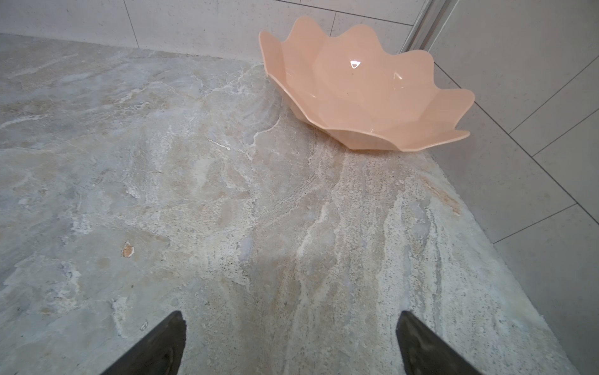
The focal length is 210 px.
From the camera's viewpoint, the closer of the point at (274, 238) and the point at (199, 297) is the point at (199, 297).
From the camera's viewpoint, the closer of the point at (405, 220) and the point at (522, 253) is the point at (405, 220).
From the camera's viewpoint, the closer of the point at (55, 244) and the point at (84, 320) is the point at (84, 320).
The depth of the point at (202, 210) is 18.1 centimeters.
